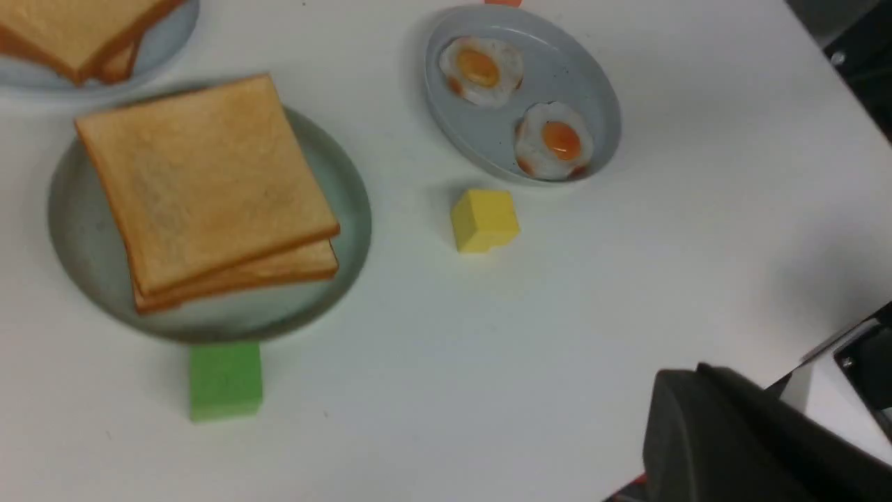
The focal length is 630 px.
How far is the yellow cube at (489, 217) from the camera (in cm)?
45.0
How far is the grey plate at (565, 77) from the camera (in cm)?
53.6
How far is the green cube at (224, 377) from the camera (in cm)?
33.2
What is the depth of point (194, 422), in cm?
33.6
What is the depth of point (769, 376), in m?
0.523
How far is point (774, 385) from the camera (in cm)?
52.9
